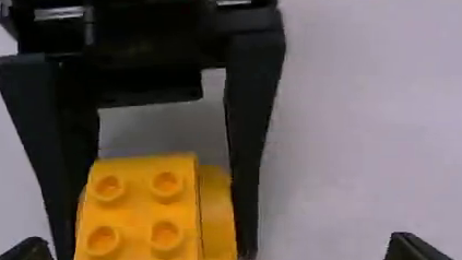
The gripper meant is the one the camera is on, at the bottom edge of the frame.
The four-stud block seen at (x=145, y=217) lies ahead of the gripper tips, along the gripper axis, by 2.2cm.
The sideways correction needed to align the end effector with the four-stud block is 2.1cm to the left.
